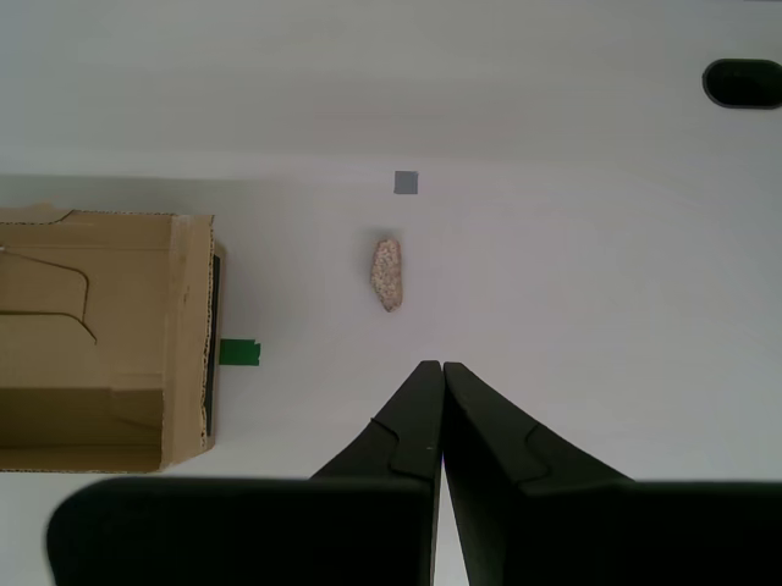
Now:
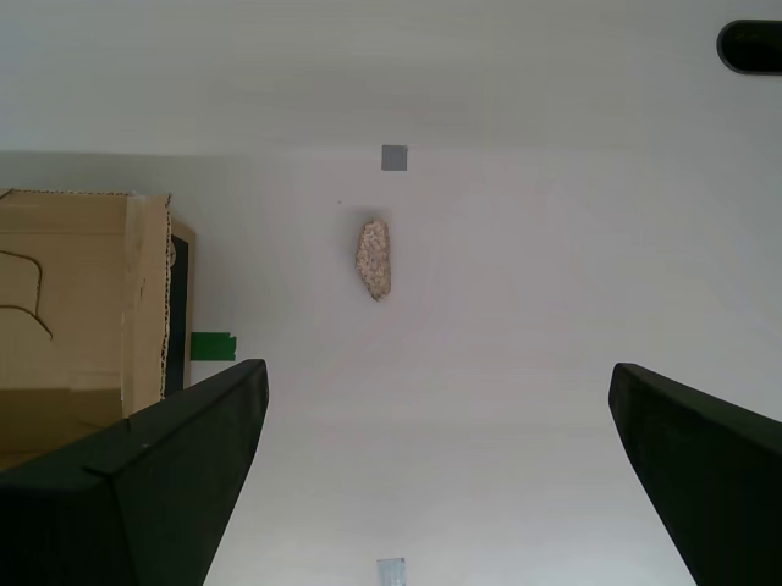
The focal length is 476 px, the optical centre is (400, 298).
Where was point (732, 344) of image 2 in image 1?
[720, 356]
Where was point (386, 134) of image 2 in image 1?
[400, 158]
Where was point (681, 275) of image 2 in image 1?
[671, 291]
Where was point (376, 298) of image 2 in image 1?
[389, 309]
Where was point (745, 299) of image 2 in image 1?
[732, 314]
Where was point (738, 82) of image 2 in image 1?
[723, 114]
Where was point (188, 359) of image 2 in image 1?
[217, 363]
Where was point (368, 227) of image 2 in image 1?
[382, 245]
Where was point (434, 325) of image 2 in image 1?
[441, 335]
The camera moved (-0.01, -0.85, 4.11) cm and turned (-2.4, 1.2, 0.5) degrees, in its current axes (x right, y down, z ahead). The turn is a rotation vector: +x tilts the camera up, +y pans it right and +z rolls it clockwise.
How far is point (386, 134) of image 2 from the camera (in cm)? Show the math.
In image 1: (400, 158)
Lens distortion: small
Without the rotation = (400, 158) rotated by (2.4, -1.2, -0.5) degrees = (389, 136)
Shift in x = 389 - 386 = 3 px, too small to triangulate
Estimated depth ≈ 46.4 cm
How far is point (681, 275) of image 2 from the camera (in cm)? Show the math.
In image 1: (671, 291)
Lens distortion: small
Without the rotation = (671, 291) rotated by (2.4, -1.2, -0.5) degrees = (658, 269)
Shift in x = 658 - 681 = -23 px
Pixels from centre = 658 - 400 = 258 px
Depth = (focal length × move right - pixels from centre × move ahead) / shift = (476 × (-0.01) - 258 × 4.11) / (-23) = (-4.76 - 1060.38) / (-23) = -1065.14 / (-23) = 46.3 cm
